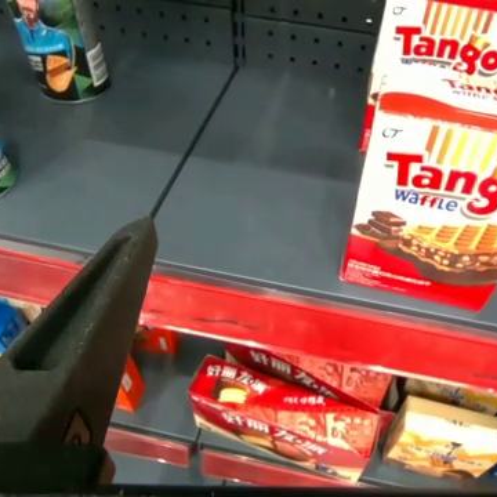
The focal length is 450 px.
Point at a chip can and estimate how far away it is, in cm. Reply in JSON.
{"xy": [53, 21], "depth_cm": 38.1}
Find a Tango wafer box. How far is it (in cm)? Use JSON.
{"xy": [476, 151], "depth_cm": 22.1}
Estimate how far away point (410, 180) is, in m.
0.242
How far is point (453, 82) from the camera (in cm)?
23.5
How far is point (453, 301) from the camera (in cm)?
31.2
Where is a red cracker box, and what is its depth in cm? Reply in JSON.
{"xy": [286, 420], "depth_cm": 57.9}
